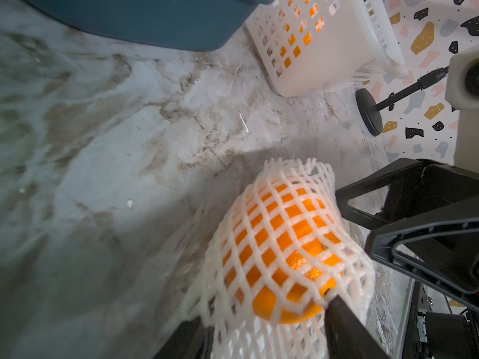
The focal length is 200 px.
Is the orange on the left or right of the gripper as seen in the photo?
right
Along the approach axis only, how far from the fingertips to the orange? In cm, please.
1.1
